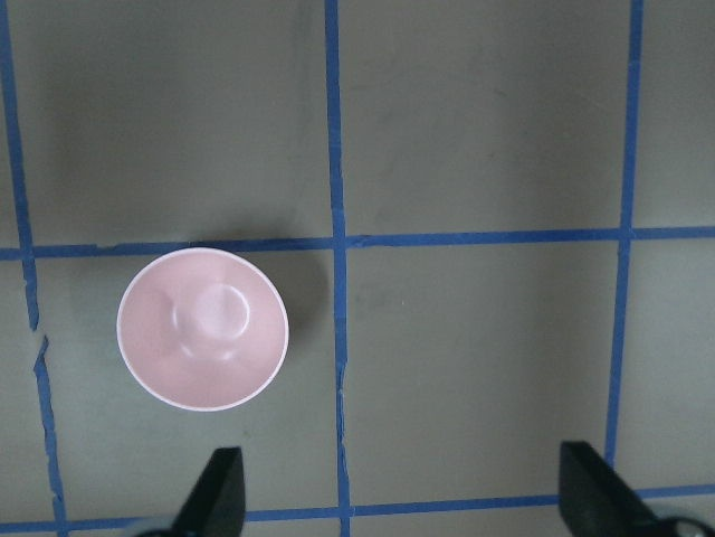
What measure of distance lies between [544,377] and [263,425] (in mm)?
264

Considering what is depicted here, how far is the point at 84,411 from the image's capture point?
46.6cm

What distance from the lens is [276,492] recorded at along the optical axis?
1.599 ft

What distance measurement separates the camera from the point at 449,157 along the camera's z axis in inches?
17.59

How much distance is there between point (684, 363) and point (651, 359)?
32 mm

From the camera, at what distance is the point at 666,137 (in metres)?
0.453

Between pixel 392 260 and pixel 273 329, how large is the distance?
0.120 meters

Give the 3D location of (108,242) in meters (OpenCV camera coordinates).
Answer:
(-0.214, -0.024, 0.445)

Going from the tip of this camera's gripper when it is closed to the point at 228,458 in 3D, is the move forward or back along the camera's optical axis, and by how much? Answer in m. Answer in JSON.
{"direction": "back", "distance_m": 0.023}

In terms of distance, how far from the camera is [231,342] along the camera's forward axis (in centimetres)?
46.2

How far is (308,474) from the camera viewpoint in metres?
0.486

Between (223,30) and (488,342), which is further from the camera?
(488,342)

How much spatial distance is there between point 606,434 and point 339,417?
0.255 m

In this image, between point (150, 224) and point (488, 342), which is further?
point (488, 342)

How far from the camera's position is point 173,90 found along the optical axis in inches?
16.80

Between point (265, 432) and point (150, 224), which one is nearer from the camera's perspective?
point (150, 224)

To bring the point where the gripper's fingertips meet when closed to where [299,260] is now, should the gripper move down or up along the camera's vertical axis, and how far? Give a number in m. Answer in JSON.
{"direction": "up", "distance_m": 0.067}

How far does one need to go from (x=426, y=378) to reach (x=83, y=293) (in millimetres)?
313

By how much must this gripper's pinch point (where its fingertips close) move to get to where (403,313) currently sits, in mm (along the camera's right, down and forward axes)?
(28, -19, 305)

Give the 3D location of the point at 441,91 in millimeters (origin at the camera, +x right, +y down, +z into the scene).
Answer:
(70, -151, 438)

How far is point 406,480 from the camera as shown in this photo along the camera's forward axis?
49.1cm

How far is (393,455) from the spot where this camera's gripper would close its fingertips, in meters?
0.347

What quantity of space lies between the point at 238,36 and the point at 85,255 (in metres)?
0.226

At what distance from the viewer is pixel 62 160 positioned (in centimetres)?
43.1

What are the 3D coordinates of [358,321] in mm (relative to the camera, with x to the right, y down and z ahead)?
(-1, 46, 465)
